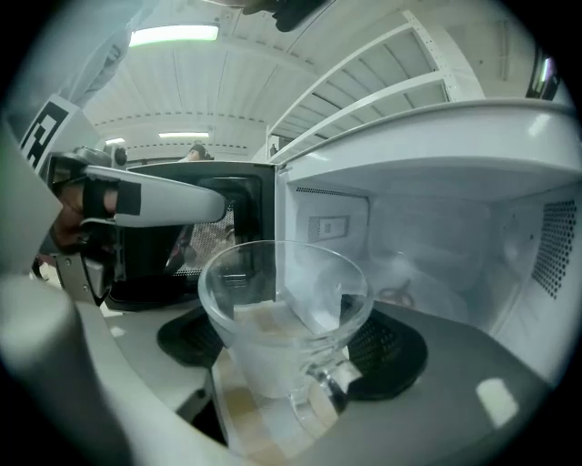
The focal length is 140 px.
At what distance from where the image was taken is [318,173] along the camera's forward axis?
134mm

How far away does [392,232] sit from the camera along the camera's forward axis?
287mm

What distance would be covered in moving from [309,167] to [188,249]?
209 millimetres

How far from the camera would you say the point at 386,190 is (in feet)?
0.880

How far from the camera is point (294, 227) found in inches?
8.50

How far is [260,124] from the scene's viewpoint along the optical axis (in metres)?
2.903

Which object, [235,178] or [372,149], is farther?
[235,178]

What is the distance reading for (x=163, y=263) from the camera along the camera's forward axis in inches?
4.00

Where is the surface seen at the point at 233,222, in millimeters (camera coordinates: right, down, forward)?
(-84, -13, 199)

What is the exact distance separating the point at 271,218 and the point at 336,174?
11.3cm

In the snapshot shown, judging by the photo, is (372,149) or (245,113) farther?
(245,113)

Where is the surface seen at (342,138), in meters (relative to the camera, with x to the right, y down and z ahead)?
(0.046, -0.079, 0.101)

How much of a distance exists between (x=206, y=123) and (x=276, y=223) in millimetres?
3854

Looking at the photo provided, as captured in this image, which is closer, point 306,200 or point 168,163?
point 168,163

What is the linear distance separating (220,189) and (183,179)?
0.052 metres

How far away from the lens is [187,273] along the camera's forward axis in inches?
7.49

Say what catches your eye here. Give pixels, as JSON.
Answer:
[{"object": "clear cup", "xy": [282, 309]}]

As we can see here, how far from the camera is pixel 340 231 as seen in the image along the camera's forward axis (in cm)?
32.0
